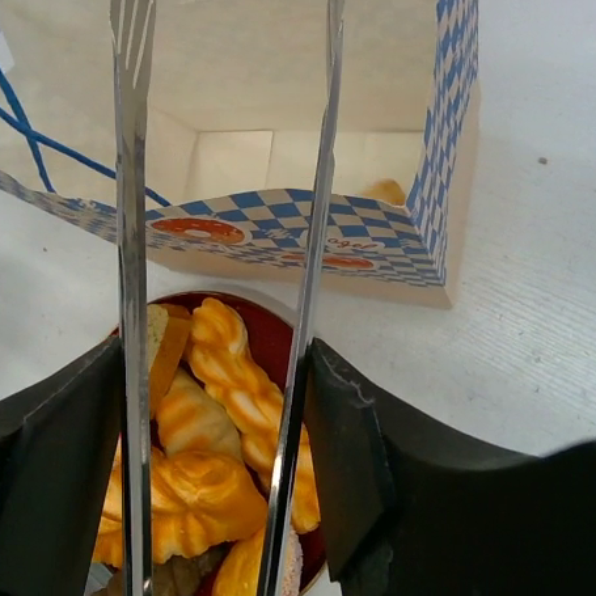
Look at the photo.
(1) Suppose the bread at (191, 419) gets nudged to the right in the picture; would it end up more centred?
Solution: yes
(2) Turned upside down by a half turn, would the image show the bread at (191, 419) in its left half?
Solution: no
